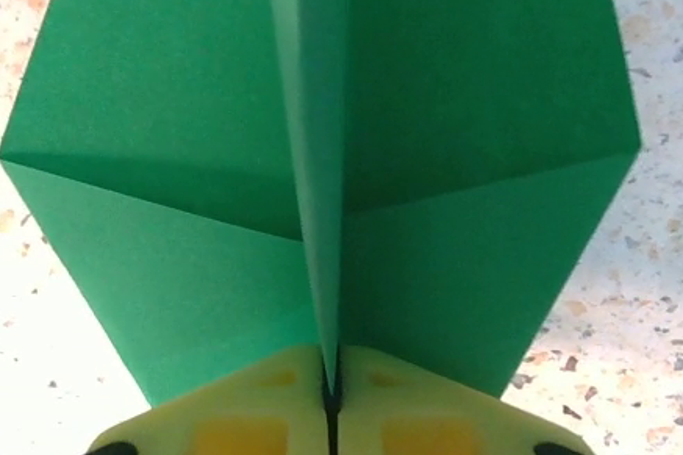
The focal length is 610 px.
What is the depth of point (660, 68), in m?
0.103
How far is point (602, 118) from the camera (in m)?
0.081
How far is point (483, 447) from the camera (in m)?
0.063
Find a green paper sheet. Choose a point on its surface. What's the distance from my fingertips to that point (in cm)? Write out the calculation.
Where the fingertips would meet: pixel (333, 379), depth ≈ 9.3 cm
Green paper sheet: pixel (382, 164), depth ≈ 8.1 cm
Ahead = object depth - fingertip depth = 8.1 - 9.3 = -1.2 cm
Right of the fingertips ≈ 0.6 cm
Down from the fingertips ≈ -3.3 cm
Total distance = sqrt(ahead^2 + right^2 + down^2) = sqrt((-1.2)^2 + 0.6^2 + (-3.3)^2) = 3.6 cm
